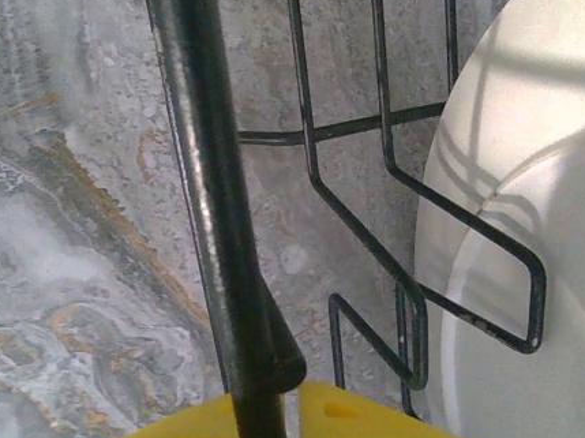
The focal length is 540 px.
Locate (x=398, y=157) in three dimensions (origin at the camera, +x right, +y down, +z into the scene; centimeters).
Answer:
(3.9, -2.3, 19.7)

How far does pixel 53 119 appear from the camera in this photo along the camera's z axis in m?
0.146

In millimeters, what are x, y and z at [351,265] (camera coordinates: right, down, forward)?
(22, 17, 201)

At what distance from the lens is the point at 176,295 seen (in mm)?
176

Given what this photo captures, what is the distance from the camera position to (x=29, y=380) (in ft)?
0.534

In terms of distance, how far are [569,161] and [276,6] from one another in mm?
96

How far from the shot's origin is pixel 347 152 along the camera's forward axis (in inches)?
7.40

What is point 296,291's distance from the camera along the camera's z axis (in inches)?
7.66

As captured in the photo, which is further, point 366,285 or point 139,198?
point 366,285

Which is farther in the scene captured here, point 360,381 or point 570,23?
point 360,381

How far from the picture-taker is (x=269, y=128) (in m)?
0.174

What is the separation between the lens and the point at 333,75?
0.178 meters

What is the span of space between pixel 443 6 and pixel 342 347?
0.432ft

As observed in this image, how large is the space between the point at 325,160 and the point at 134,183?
0.065 meters

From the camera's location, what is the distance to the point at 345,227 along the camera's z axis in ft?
0.643

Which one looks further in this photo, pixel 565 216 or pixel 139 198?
pixel 139 198
